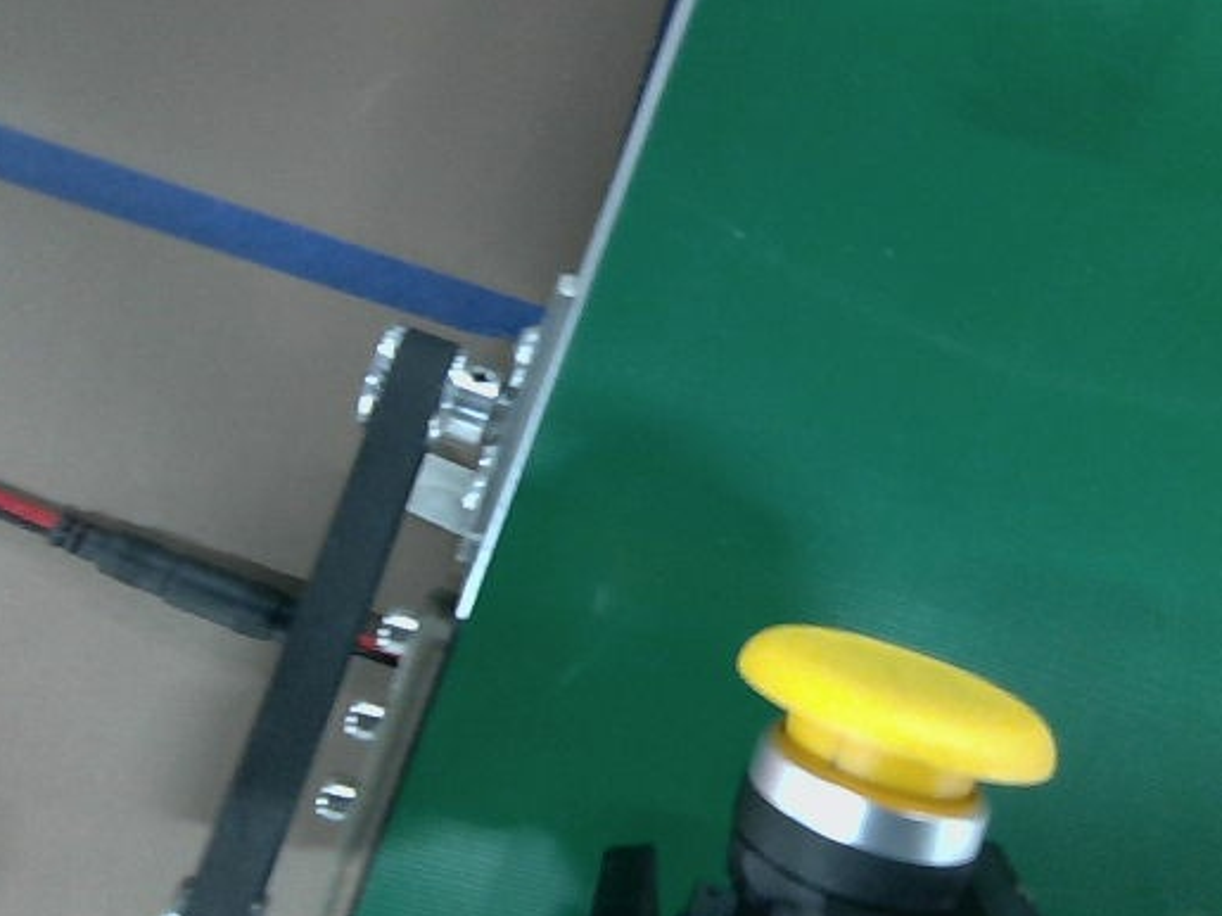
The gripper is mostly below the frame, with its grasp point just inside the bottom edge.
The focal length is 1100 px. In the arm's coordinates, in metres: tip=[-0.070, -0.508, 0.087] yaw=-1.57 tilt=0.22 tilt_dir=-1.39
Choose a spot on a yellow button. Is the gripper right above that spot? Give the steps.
Yellow button: pixel (893, 717)
Where the gripper would land: (762, 855)
Error right in the picture ≈ 0.002 m
Error up in the picture ≈ 0.036 m
Picture right, in the arm's axes = (cos(yaw), sin(yaw)) = (cos(-1.57), sin(-1.57)) = (0.001, -1.000)
Picture up, in the arm's axes = (-sin(yaw), cos(yaw)) = (1.000, 0.001)
Move = error right × picture right + error up × picture up = 0.002 × (0.001, -1.000) + 0.036 × (1.000, 0.001) = (0.036, -0.002) m
Target = tip + move = (-0.070, -0.508) + (0.036, -0.002) = (-0.034, -0.510) m
Distance to move = √(0.036² + (-0.002)²) = 0.036 m
Lined up (within 0.02 m)? 0.036 ≥ 0.02, so no
